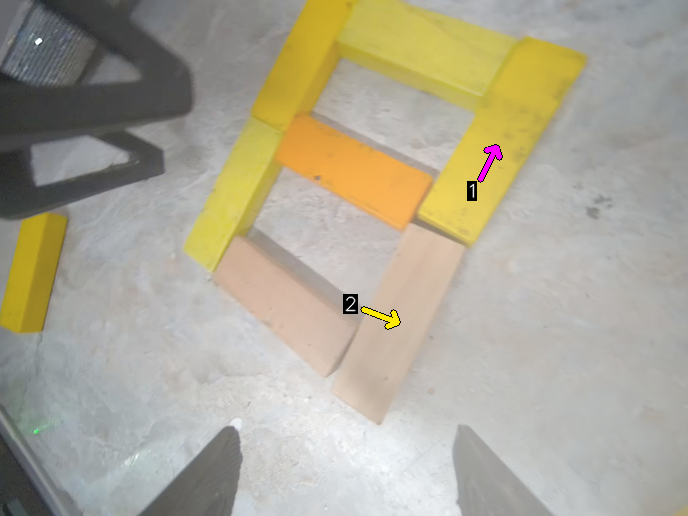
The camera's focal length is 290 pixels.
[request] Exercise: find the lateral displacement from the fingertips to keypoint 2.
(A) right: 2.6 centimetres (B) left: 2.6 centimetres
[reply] (A) right: 2.6 centimetres
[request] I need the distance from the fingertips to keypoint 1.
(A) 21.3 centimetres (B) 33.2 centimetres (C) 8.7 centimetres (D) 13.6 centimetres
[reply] (D) 13.6 centimetres
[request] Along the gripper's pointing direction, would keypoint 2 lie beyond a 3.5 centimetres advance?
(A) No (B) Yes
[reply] (B) Yes
